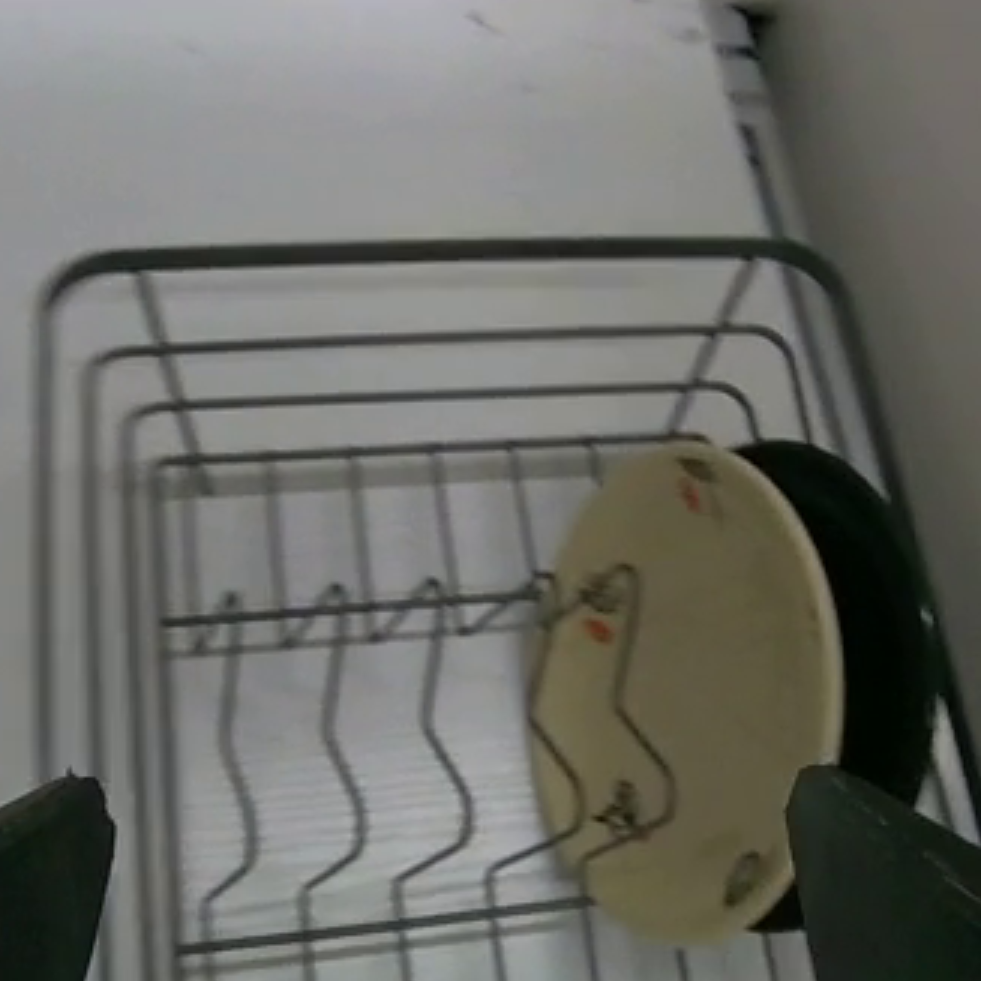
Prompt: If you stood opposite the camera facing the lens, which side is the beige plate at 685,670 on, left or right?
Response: left

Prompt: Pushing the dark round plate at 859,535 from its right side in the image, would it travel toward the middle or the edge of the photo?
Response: the middle

